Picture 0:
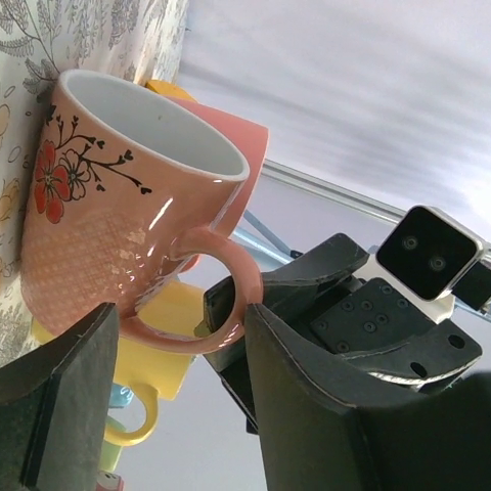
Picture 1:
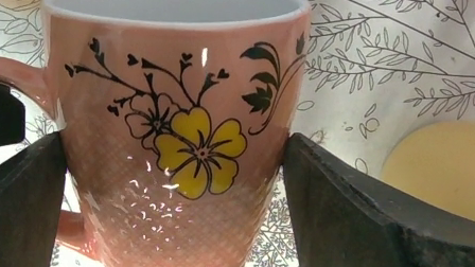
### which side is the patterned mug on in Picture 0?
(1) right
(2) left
(2)

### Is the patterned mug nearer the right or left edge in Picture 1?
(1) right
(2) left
(2)

